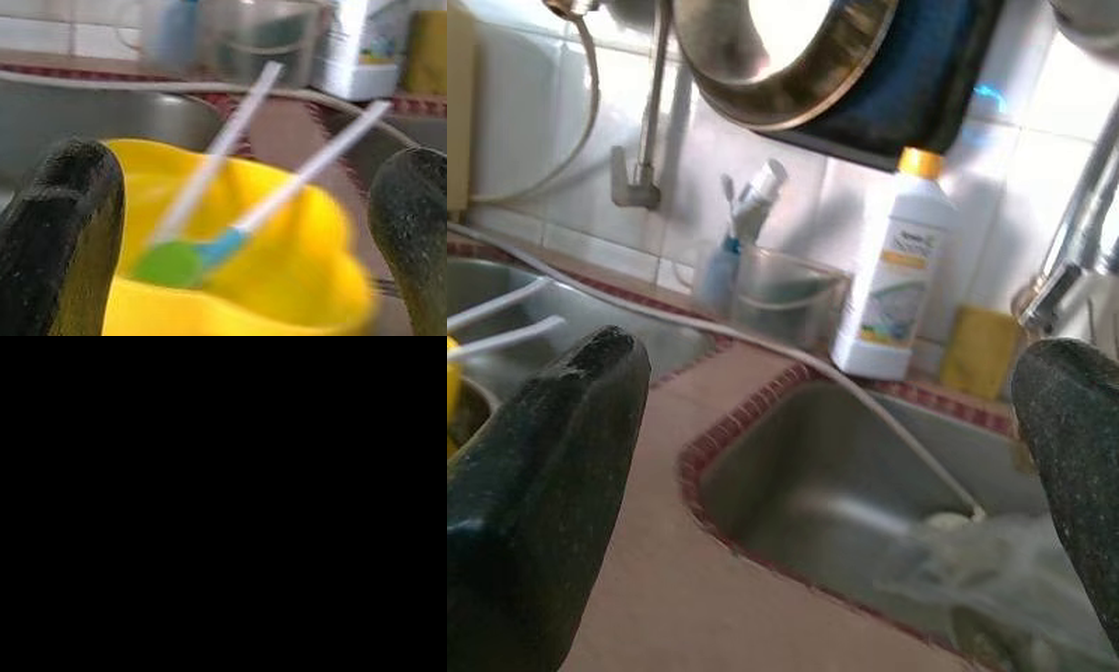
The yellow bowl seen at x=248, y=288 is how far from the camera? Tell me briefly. Somewhere near 23.0 cm.
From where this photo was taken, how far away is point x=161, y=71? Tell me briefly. 62.5 cm from the camera.
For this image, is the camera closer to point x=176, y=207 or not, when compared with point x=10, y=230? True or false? false
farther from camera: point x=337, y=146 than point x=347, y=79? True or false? false
